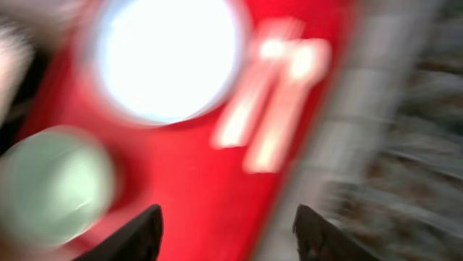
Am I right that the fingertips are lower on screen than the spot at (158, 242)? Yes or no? No
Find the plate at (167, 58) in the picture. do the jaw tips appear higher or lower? Lower
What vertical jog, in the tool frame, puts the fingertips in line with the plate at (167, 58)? 31 millimeters up
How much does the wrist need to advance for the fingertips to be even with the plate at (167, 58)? 229 millimeters
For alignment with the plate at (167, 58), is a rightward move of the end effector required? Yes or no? No
